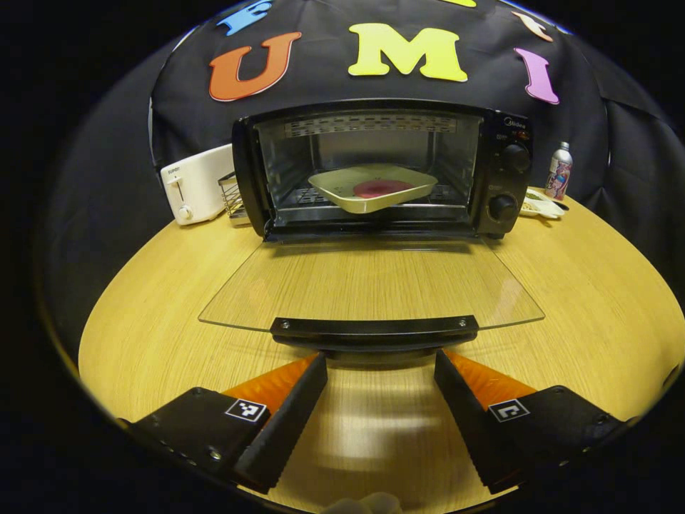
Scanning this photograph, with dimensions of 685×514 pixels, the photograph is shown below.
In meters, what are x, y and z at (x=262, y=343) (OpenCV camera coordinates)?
(-0.073, 0.083, 0.178)

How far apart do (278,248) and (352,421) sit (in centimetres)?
24.4

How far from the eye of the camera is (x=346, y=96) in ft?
1.49

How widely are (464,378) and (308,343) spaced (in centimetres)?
10.1

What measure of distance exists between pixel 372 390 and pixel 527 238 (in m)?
0.31

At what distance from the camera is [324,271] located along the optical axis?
0.25 m

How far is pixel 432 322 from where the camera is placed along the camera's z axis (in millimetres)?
130

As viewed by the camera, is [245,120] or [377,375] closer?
[377,375]

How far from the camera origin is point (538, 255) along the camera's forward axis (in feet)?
0.71

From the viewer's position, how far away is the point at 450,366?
0.356ft

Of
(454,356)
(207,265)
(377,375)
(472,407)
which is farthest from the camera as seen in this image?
(207,265)

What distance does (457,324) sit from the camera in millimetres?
125

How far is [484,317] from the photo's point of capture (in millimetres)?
165

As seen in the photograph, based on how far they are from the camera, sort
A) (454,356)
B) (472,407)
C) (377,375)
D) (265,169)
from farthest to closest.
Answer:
(265,169) > (377,375) > (454,356) > (472,407)

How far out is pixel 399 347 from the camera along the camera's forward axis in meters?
0.13

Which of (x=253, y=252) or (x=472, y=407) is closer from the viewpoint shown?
(x=472, y=407)

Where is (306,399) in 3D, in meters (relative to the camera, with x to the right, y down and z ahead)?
(-0.024, 0.086, 0.100)

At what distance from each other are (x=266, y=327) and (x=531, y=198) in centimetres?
52.7

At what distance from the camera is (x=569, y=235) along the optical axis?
24.1cm

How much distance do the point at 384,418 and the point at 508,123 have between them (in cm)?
31.1

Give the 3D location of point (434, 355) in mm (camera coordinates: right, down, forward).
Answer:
(67, 87, 149)

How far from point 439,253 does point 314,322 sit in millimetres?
176

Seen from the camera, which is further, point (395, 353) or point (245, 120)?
point (245, 120)
